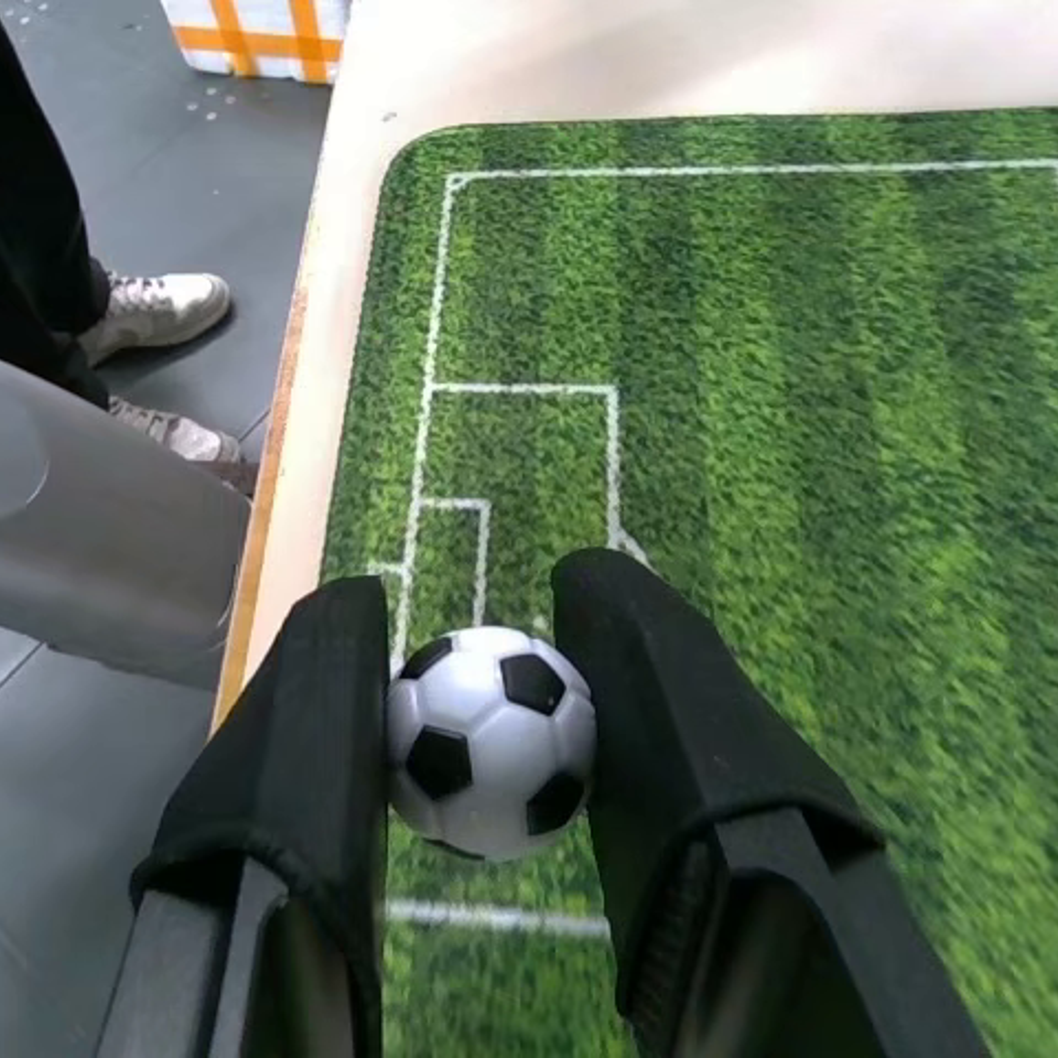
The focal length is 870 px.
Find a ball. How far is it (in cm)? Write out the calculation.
Pixel: (490, 717)
Edges: (490, 627), (490, 858)
Size in pixels = 858 - 627 = 231 px
Physical size ≈ 2.1 cm
Depth = focal length * physical size / size in pixels = 870 * 2.1 / 231 = 7.9 cm
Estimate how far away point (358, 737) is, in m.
0.07
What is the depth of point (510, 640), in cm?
8.4
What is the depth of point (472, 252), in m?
0.19
